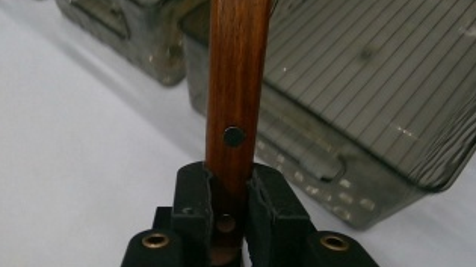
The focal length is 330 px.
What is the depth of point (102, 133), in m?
0.248
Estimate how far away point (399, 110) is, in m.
0.235
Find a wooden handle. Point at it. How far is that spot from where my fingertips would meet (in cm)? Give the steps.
Where the fingertips would meet: pixel (219, 183), depth ≈ 11.2 cm
Wooden handle: pixel (241, 0), depth ≈ 7.5 cm
Ahead = object depth - fingertip depth = 7.5 - 11.2 = -3.7 cm
Right of the fingertips ≈ 0.2 cm
Down from the fingertips ≈ -4.4 cm
Straight-line distance = sqrt(ahead^2 + right^2 + down^2) = sqrt((-3.7)^2 + 0.2^2 + (-4.4)^2) = 5.8 cm
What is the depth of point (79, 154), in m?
0.242
